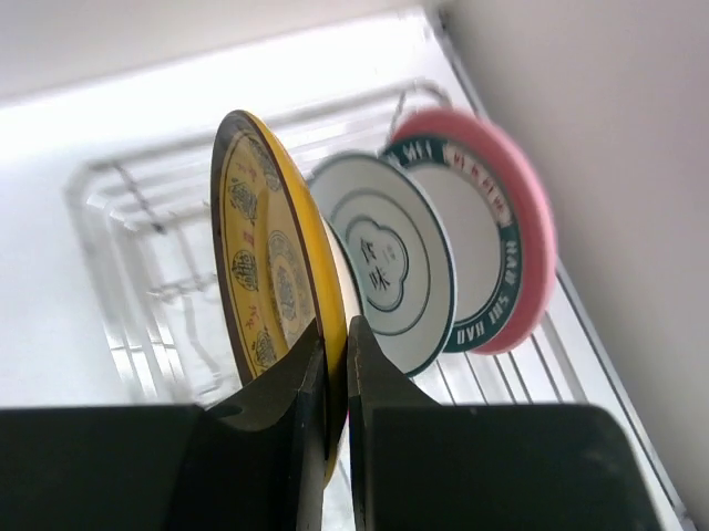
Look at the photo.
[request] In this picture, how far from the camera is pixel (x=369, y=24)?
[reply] ~512mm
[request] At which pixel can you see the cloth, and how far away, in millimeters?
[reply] no cloth visible
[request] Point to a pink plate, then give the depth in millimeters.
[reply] (x=499, y=221), 302mm
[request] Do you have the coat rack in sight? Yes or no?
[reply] no
